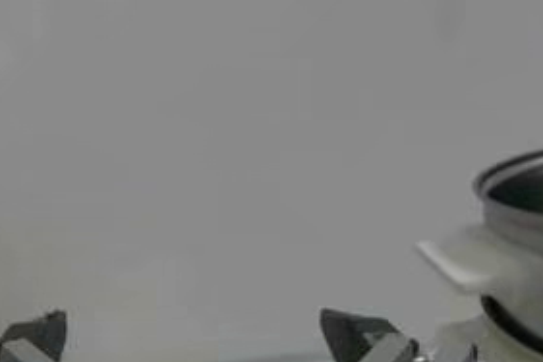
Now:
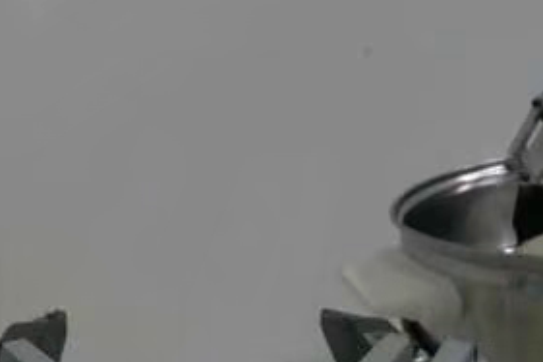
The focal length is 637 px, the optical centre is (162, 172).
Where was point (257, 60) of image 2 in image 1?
[328, 32]
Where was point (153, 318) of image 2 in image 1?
[212, 294]
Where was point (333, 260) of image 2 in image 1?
[401, 242]
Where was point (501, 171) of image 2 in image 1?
out of view
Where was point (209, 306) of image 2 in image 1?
[270, 285]
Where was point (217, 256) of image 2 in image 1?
[279, 234]
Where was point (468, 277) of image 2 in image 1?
out of view
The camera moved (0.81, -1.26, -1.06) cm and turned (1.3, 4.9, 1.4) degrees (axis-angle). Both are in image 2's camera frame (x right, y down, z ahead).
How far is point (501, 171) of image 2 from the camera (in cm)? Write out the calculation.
In image 1: out of view, so can't triangulate
Estimated depth ≈ 48.7 cm
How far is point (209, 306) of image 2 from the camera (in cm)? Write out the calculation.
In image 1: (270, 285)
Lens distortion: small
Corrected for the turn = (270, 285) rotated by (-1.3, -4.9, -1.4) degrees = (218, 297)
Parallax in x = 218 - 209 = 9 px, too small to triangulate
Estimated depth ≈ 69.1 cm
